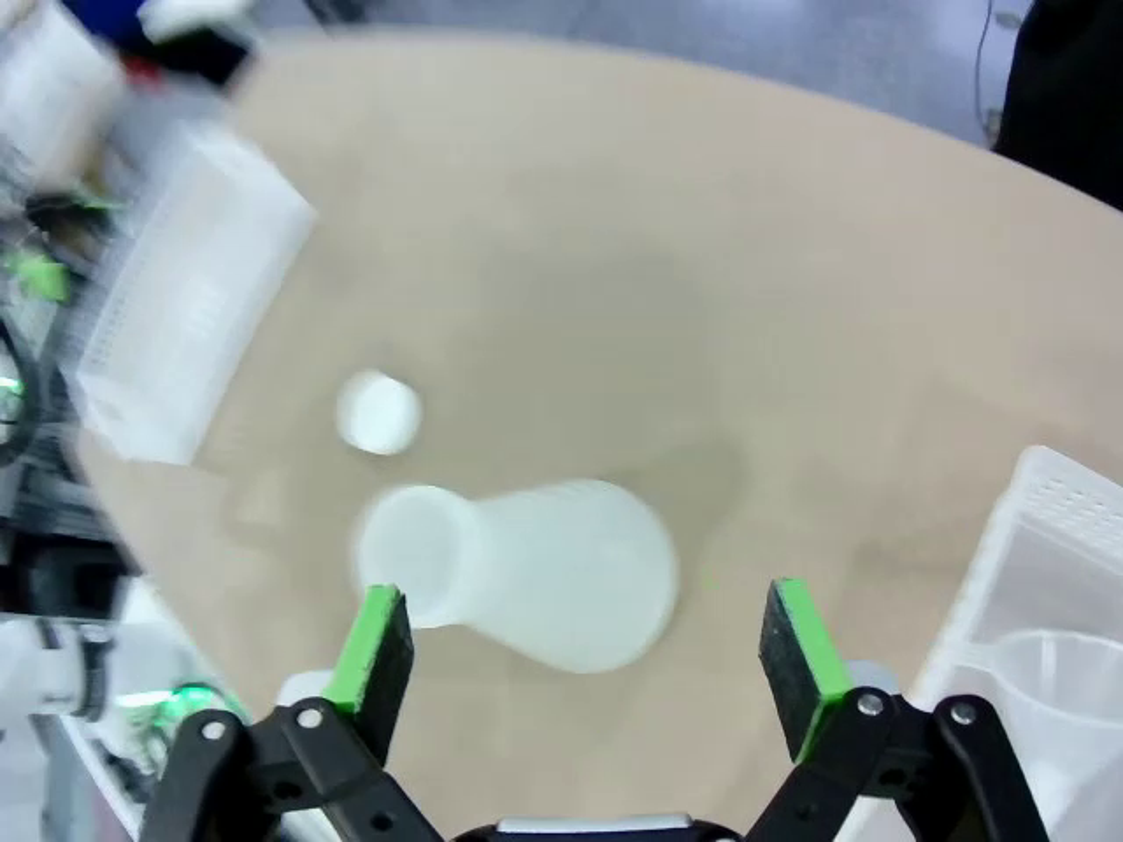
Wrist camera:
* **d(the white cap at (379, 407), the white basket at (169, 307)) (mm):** 373
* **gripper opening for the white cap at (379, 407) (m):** 0.05
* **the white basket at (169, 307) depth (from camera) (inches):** 24
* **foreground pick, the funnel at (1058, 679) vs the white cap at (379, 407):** funnel
